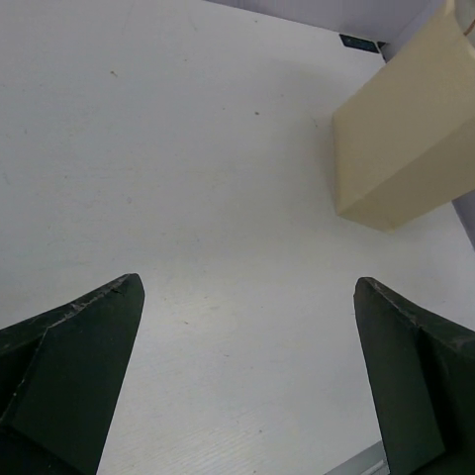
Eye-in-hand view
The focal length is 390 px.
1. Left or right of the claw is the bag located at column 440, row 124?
Going by the photo, right.
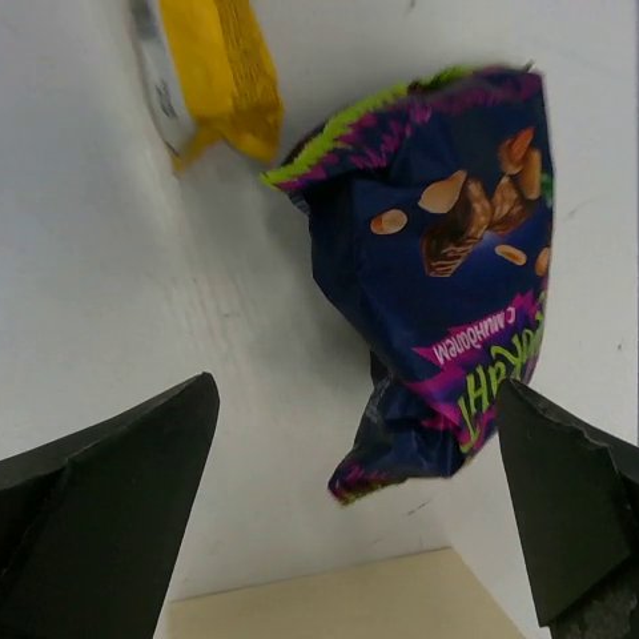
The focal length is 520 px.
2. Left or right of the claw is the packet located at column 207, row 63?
Going by the photo, left.
